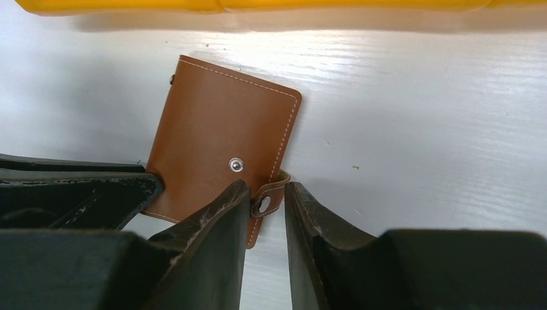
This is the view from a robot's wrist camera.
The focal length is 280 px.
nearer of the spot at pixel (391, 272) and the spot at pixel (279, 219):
spot at pixel (391, 272)
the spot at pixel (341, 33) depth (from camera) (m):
0.157
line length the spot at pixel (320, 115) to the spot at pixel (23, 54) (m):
0.219
